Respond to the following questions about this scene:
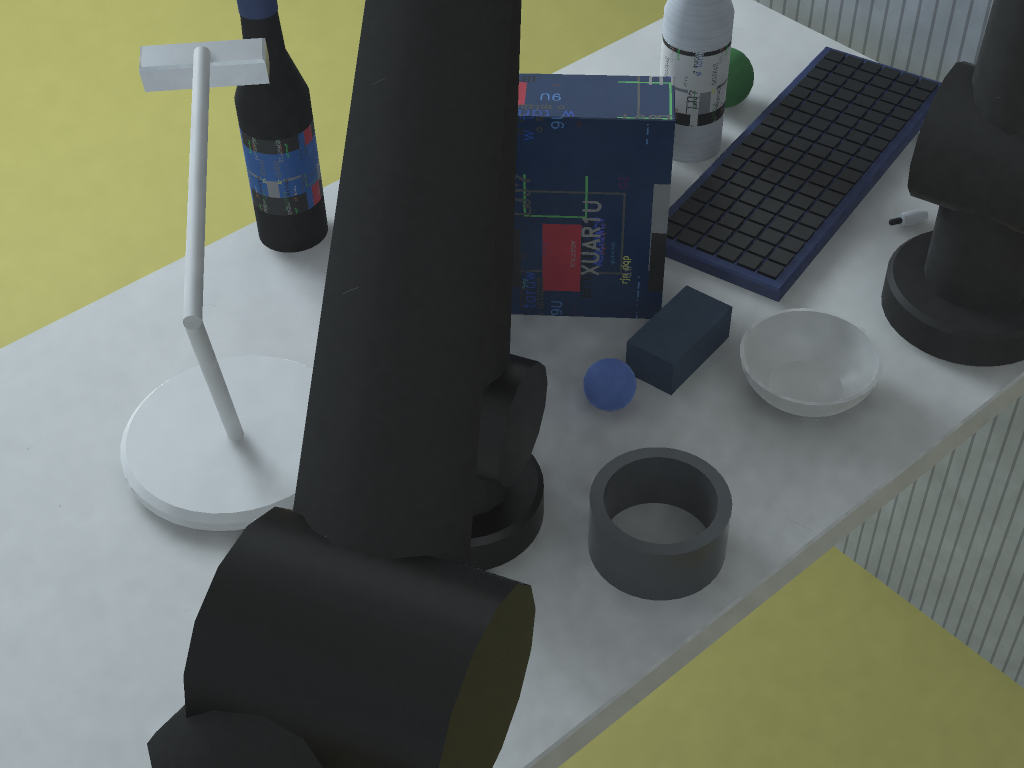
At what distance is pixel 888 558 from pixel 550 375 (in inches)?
35.45

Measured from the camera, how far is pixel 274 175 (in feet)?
3.79

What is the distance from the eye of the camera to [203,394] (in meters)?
1.07

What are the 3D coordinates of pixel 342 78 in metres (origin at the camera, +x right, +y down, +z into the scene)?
(-0.329, -0.594, 2.763)

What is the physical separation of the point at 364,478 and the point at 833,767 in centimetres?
134.4

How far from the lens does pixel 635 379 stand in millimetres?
1058

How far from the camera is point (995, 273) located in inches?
41.92

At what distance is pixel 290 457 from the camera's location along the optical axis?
1.02 meters

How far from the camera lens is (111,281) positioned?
2340mm

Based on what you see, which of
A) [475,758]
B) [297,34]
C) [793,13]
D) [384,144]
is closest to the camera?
[475,758]

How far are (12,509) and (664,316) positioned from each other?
50.2 cm

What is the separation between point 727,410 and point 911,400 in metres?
0.14

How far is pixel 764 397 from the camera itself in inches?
41.15

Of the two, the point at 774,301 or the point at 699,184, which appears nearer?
the point at 774,301

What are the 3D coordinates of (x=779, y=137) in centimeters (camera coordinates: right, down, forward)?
(24.3, -22.4, 129.1)

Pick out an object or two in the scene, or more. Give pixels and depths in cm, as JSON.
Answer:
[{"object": "bowl", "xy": [810, 361], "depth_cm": 110.0}, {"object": "box", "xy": [592, 194], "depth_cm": 106.1}]

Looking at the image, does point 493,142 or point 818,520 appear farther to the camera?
point 818,520

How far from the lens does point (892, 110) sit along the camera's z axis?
132.3 cm
